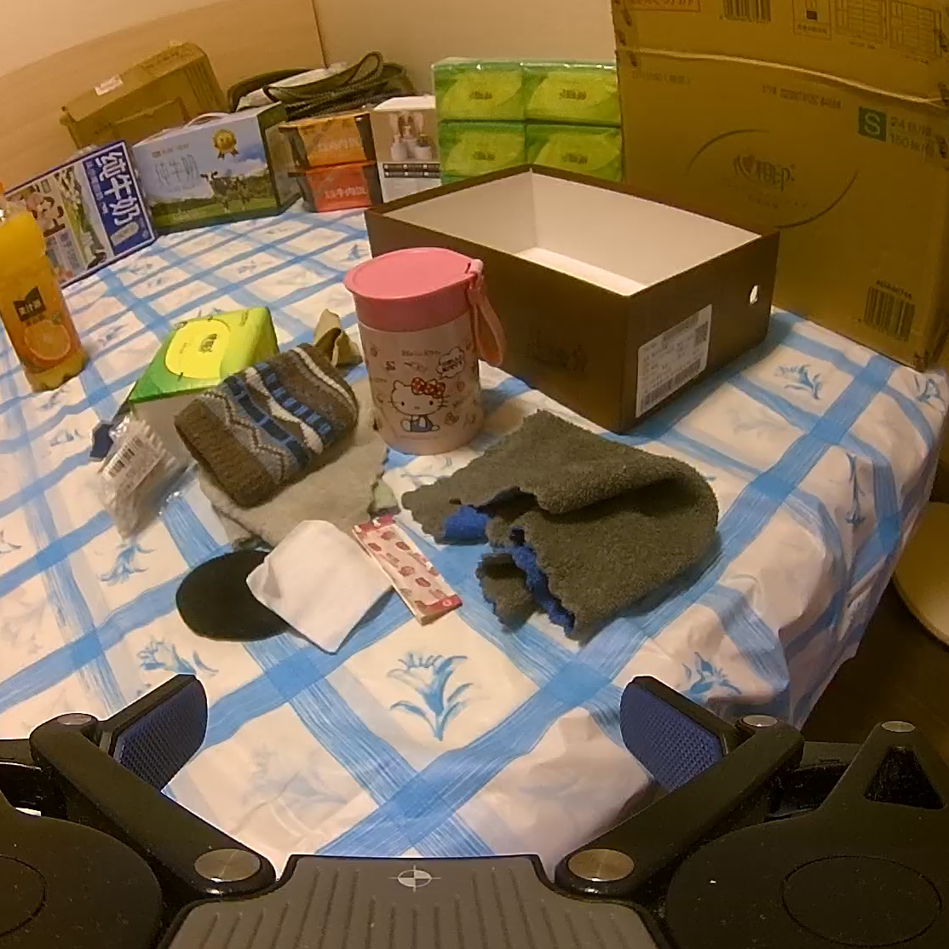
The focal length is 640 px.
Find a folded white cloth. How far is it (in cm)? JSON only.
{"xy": [318, 583], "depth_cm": 39.6}
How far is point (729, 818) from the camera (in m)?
0.064
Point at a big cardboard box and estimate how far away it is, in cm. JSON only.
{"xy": [799, 145], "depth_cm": 45.7}
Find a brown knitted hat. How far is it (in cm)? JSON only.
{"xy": [267, 426], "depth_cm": 45.9}
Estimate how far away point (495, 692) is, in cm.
34.5
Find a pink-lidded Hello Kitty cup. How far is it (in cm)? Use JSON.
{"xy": [420, 349], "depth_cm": 43.6}
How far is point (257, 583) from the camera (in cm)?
39.2
